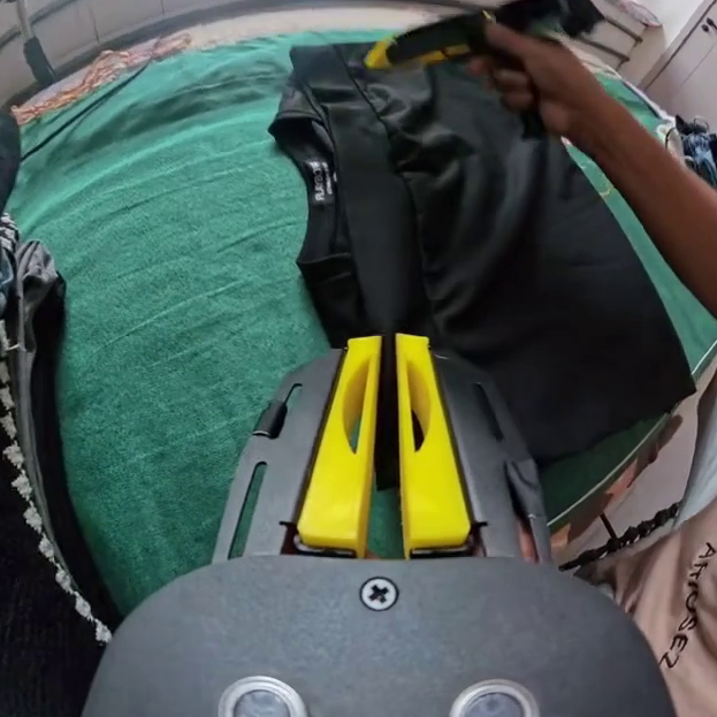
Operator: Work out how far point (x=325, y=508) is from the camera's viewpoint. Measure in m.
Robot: about 0.069m
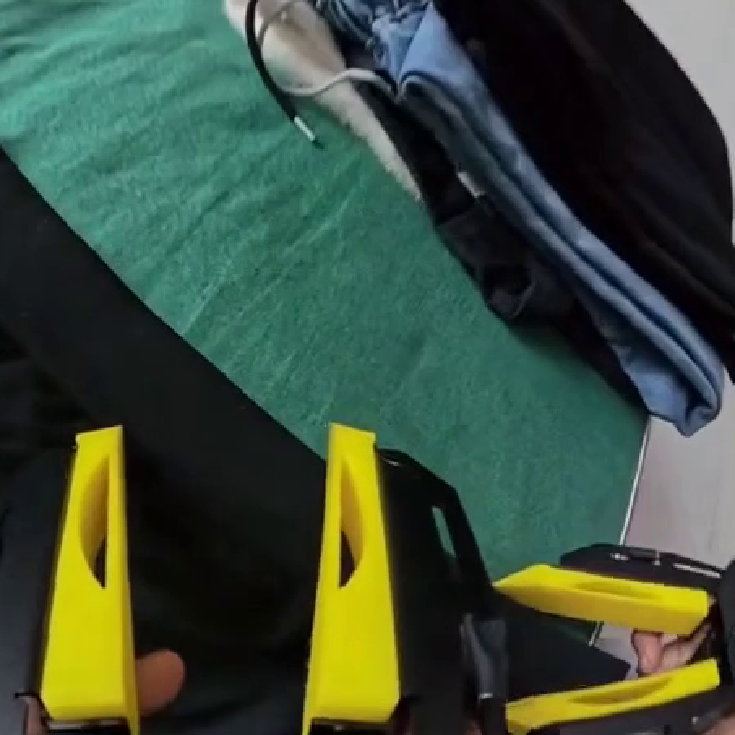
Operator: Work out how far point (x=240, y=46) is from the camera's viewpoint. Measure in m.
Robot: about 0.394m
